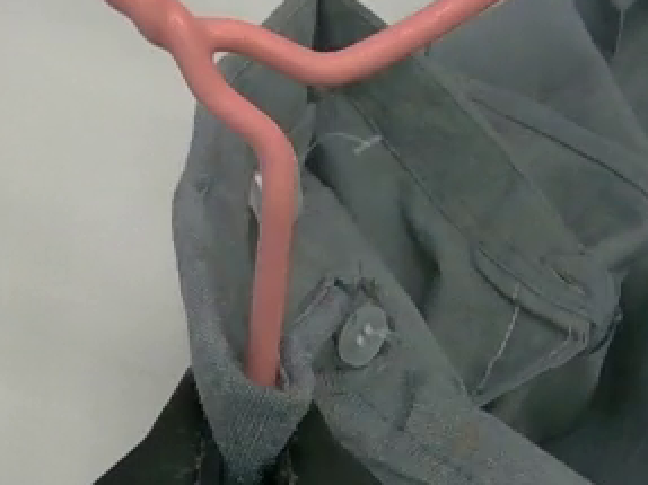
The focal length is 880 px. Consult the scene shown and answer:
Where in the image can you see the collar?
(452, 165)

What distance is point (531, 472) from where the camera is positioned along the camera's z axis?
0.177 m

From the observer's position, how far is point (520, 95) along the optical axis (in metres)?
0.382

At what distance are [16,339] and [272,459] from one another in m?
0.376

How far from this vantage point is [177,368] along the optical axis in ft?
1.360

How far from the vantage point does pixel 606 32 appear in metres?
0.403

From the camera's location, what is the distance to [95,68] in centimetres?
48.6

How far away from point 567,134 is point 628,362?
94 mm

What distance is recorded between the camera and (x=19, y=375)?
437 millimetres

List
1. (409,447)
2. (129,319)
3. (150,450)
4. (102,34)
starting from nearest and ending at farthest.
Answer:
1. (150,450)
2. (409,447)
3. (129,319)
4. (102,34)

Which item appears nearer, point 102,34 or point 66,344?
point 66,344

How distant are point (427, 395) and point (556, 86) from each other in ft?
0.806

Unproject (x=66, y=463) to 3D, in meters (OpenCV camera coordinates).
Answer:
(-0.125, 0.107, 0.414)

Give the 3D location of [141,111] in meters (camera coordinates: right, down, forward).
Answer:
(-0.098, -0.070, 0.468)

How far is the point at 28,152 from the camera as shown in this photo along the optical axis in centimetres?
48.0

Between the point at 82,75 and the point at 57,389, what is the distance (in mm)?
177

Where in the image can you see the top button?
[364,332]

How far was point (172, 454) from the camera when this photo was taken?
0.335ft

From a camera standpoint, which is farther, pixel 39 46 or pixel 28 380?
pixel 39 46
